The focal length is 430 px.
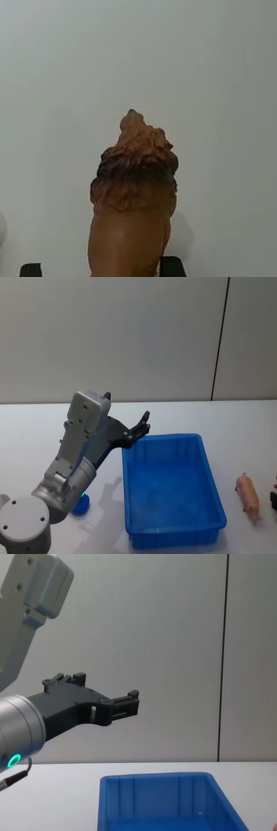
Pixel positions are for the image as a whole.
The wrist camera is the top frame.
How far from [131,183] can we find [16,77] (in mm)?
162

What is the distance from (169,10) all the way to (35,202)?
0.649ft

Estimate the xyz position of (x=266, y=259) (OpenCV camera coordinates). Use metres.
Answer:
(0.060, 0.057, 0.207)

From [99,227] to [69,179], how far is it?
0.078m

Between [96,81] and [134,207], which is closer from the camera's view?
[134,207]

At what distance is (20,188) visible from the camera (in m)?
0.227

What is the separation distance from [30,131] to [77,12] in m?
0.129

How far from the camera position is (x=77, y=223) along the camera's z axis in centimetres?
21.4

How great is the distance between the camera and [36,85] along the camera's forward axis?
283mm

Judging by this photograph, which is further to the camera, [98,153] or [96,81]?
[96,81]

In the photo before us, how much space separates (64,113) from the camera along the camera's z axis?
0.267m

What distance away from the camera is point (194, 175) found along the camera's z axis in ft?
0.786

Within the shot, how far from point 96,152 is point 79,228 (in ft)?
0.167

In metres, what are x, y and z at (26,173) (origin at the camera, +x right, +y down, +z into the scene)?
(-0.062, 0.020, 0.234)

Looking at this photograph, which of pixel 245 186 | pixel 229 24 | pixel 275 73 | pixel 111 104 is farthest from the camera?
pixel 229 24

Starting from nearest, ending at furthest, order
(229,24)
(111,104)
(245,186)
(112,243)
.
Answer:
(112,243), (245,186), (111,104), (229,24)

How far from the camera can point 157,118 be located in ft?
0.875

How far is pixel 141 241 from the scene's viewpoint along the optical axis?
0.158 metres

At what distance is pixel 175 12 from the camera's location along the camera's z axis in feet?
1.128

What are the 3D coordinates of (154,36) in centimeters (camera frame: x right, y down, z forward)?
(1.1, -7.4, 32.3)

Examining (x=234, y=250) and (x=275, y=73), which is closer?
(x=234, y=250)

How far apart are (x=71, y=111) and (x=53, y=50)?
0.065 meters

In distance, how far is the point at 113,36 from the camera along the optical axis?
12.67 inches
